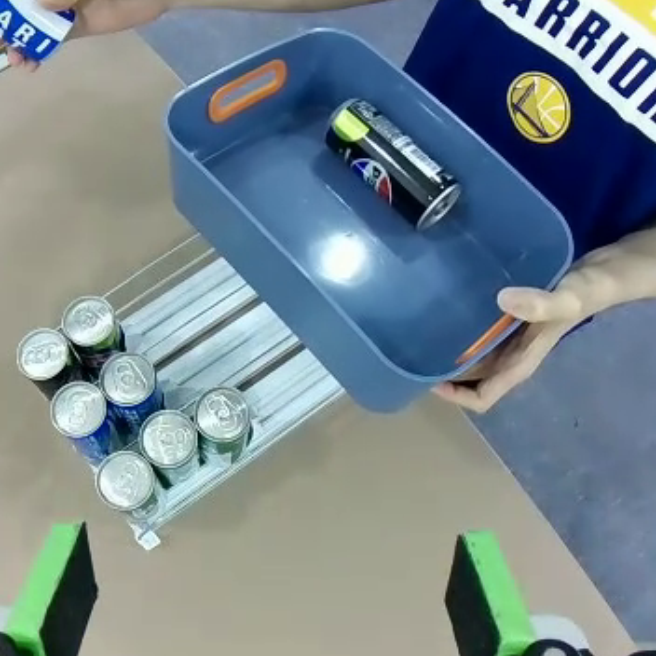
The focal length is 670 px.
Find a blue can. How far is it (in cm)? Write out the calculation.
Location: (81, 420)
Endpoints: (69, 437), (105, 401)
Size in the image = √((105 − 69)² + (437 − 401)²) = 51 px
Physical size ≈ 4.6 cm
Distance from the camera = focal length × physical size ÷ size in the image = 670 × 4.6 ÷ 51 = 60.4 cm
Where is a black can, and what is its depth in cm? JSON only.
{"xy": [420, 191], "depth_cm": 50.0}
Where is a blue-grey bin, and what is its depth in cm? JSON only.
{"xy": [392, 302], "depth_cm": 51.9}
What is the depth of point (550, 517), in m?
1.615
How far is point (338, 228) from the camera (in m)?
0.541
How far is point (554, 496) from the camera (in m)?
1.634
